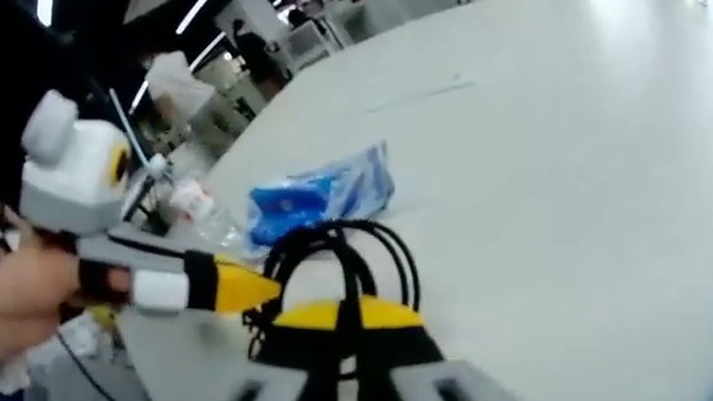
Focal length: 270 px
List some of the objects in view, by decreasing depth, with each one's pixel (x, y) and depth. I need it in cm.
1. white office chair: [304, 46]; 268.9 cm
2. clear plastic bottle: [212, 223]; 38.0 cm
3. blue plastic package: [361, 185]; 30.9 cm

